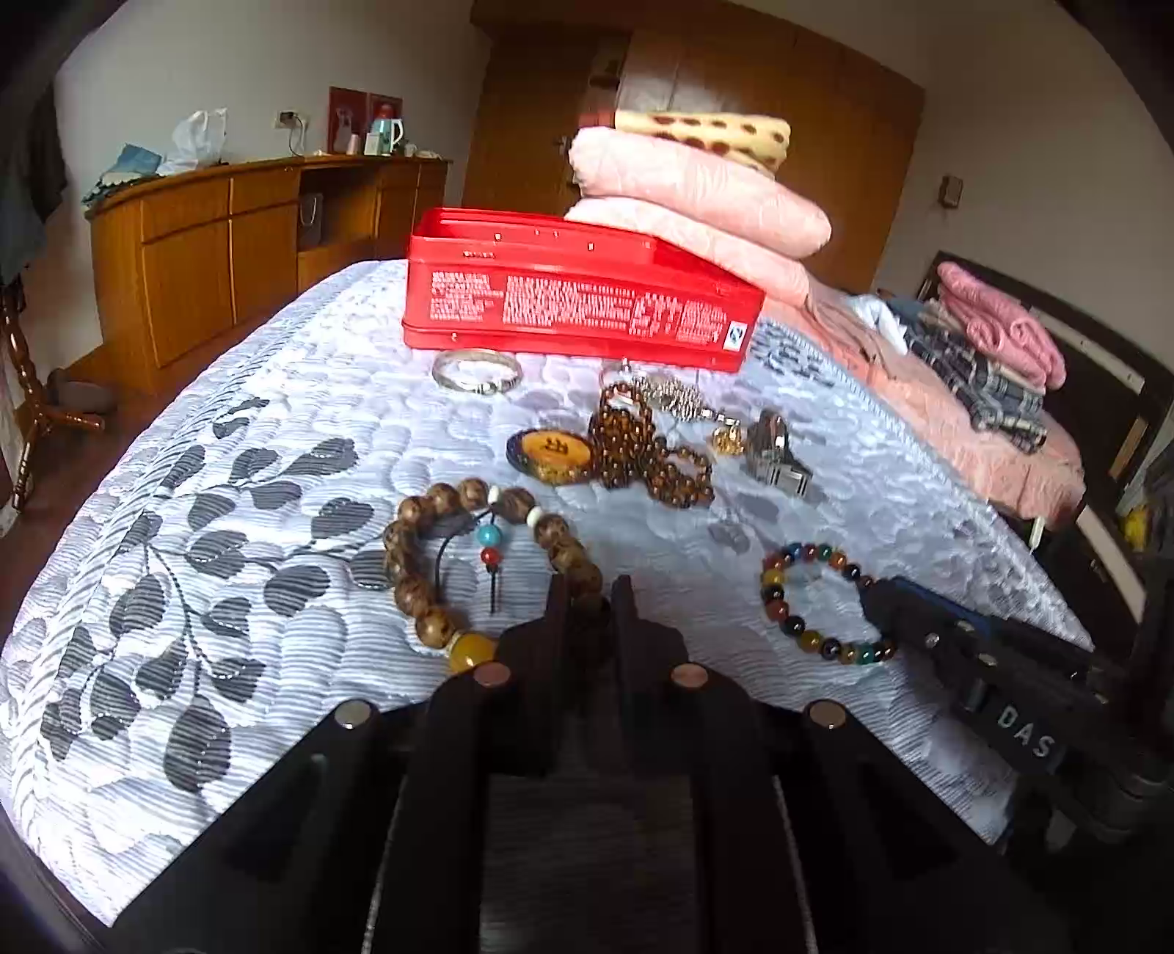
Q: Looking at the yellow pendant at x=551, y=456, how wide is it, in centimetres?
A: approx. 3.5 cm
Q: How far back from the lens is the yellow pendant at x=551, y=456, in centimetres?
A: approx. 17.8 cm
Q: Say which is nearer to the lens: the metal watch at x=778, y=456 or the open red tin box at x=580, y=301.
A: the metal watch
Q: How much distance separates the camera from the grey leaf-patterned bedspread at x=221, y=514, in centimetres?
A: approx. 12.1 cm
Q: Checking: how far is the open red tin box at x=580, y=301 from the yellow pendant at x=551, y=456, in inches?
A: approx. 5.1 in
